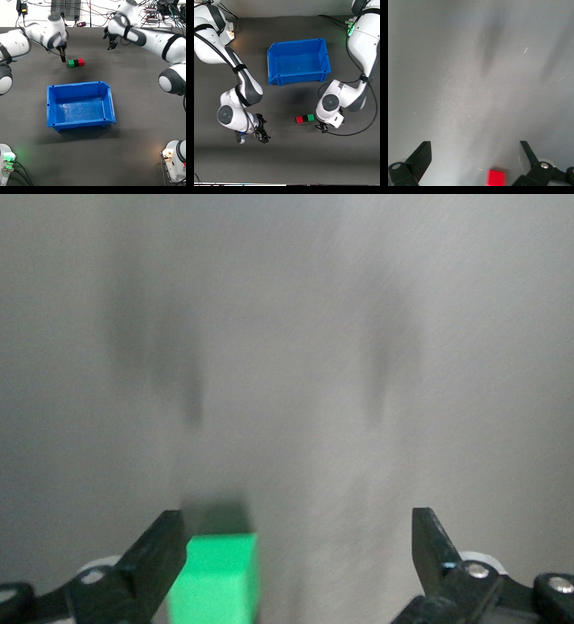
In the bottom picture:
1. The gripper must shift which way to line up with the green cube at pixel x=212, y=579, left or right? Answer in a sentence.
Measured against the claw, the green cube at pixel x=212, y=579 lies left.
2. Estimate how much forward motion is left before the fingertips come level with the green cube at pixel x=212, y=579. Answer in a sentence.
The forward distance from the fingertips along the approach axis to the green cube at pixel x=212, y=579 is 0.009 meters.
